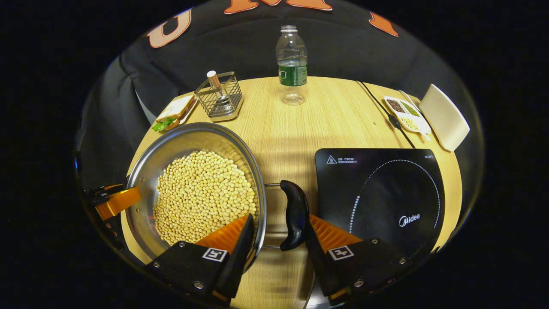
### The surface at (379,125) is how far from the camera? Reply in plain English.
That's 0.252 metres.

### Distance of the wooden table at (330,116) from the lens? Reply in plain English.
Approximately 0.279 metres.

